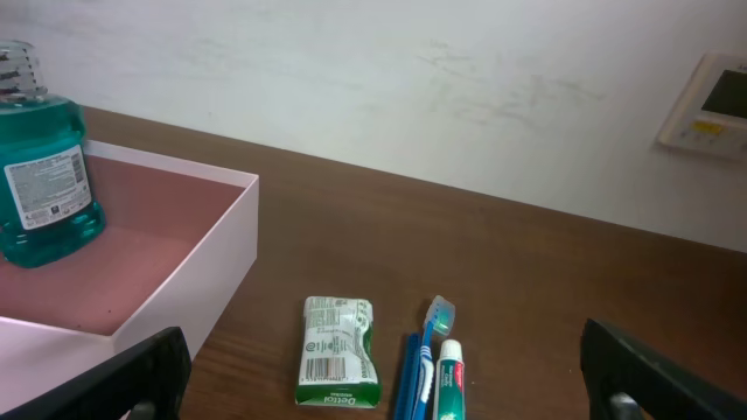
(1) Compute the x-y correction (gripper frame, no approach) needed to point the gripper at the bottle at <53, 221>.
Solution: 268 millimeters to the left, then 69 millimeters down
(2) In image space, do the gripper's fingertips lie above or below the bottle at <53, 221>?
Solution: below
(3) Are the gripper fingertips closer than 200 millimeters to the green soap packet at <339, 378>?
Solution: yes
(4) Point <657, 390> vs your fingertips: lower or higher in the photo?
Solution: lower
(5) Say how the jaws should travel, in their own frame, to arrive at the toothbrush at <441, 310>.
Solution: 64 millimeters to the right, then 156 millimeters down, then 203 millimeters forward
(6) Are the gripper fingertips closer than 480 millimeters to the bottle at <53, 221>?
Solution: yes
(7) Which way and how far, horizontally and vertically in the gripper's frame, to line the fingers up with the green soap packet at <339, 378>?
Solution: 21 millimeters to the left, then 129 millimeters down
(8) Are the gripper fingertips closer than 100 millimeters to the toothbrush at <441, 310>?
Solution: no
